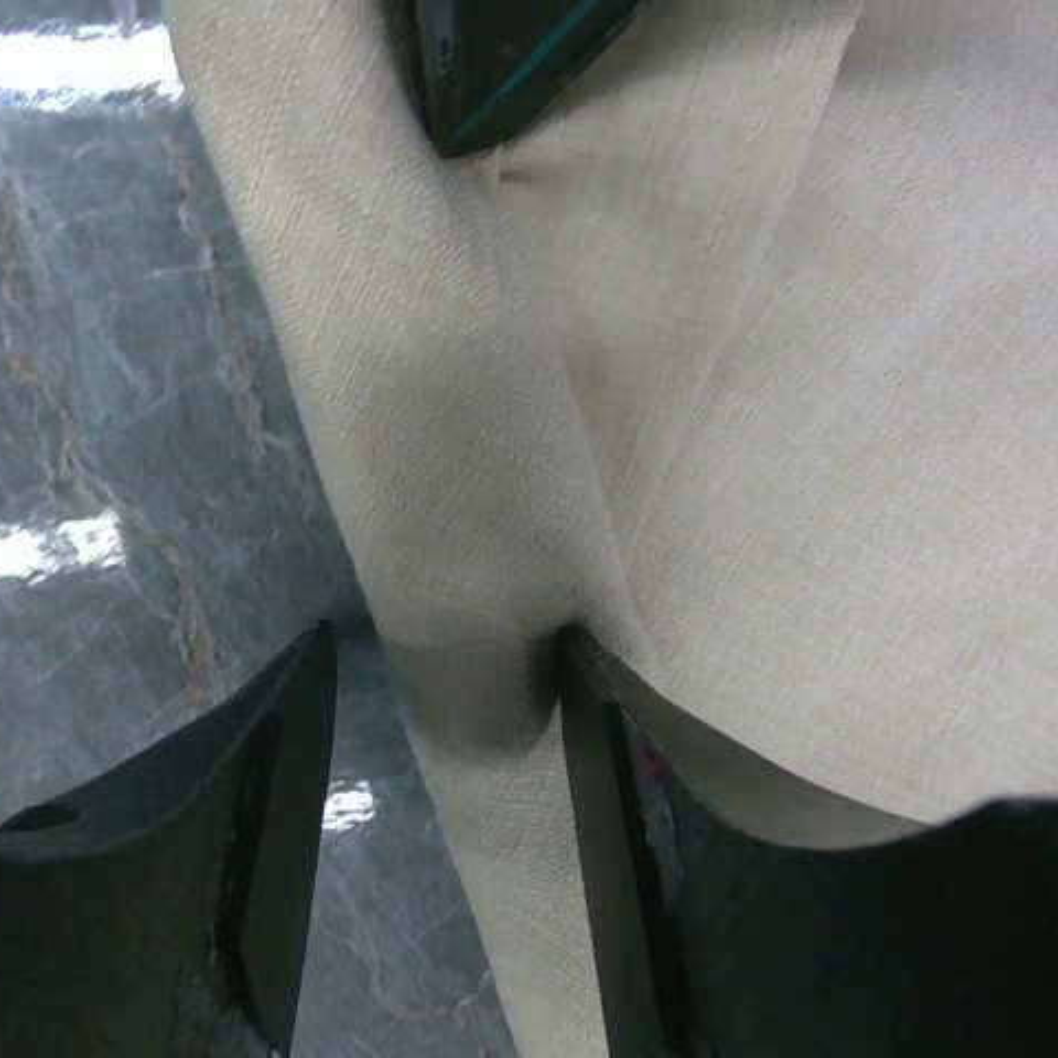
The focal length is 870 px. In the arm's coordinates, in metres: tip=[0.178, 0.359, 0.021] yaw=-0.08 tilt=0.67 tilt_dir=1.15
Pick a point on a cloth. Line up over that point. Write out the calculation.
Cloth: pixel (757, 373)
Spot straight below the gripper: (445, 651)
Error right in the picture ~ 0.062 m
Error up in the picture ~ 0.046 m
Picture right, in the arm's axes = (cos(yaw), sin(yaw)) = (cos(-0.08), sin(-0.08)) = (0.997, -0.080)
Picture up, in the arm's axes = (-sin(yaw), cos(yaw)) = (0.080, 0.997)
Move = error right * picture right + error up * picture up = 0.062 * (0.997, -0.080) + 0.046 * (0.080, 0.997) = (0.065, 0.041) m
Goal = tip + move = (0.178, 0.359) + (0.065, 0.041) = (0.243, 0.400) m
Length of the move = sqrt(0.065**2 + 0.041**2) = 0.077 m
Lined up before moving (within 0.02 m)? 0.077 >= 0.02, so no
